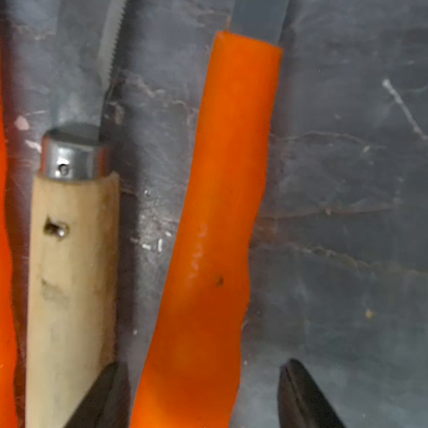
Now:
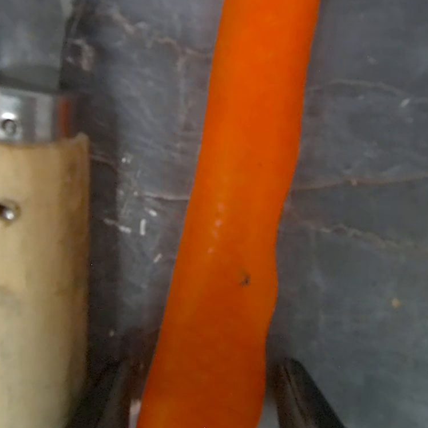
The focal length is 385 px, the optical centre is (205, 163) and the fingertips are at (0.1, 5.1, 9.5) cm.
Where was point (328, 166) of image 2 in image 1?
[307, 199]
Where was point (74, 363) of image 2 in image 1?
[105, 349]
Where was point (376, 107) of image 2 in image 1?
[343, 152]
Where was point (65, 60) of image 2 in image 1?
[103, 118]
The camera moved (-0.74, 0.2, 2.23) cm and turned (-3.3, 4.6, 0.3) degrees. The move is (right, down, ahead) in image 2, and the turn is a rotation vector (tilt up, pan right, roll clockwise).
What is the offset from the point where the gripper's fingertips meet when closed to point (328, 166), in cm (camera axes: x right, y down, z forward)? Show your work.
Match in image 1: (307, 199)
Lens distortion: small
With the camera's turn undone = (307, 199) rotated by (3.3, -4.6, -0.3) degrees = (274, 176)
Shift in x = 274 - 328 = -54 px
Pixels from centre = 274 - 205 = 69 px
Depth = (focal length × move right - pixels from centre × move ahead) / shift = (385 × (-0.74) - 69 × 2.23) / (-54) = (-284.9 - 153.87) / (-54) = -438.77 / (-54) = 8.1 cm
Right of the camera = (x - centre x) × depth / focal length = (328 - 205) × 8.1 / 385 = 2.6 cm
Down from the camera = (y - centre y) × depth / focal length = (166 - 163) × 8.1 / 385 = 0.1 cm
From the fingertips = (right, down, depth) - fingertips = (2.6, 0.1, 8.1) - (0.1, 5.1, 9.5) = (2.5, -5.0, -1.4) cm
Would closing now pinch that exact spot? no
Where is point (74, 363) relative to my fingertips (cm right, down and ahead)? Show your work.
Match in image 1: (105, 349)
Lens distortion: small, but non-square pixels can throw off triangulation
Estimated depth ≈ 7.9 cm
Right of the camera ≈ -2.7 cm
Down from the camera ≈ 3.8 cm
From the fingertips = (right, down, depth) - fingertips = (-2.7, 3.8, 7.9) - (0.1, 5.1, 9.5) = (-2.8, -1.3, -1.6) cm
Would closing now pinch that exact spot? maybe
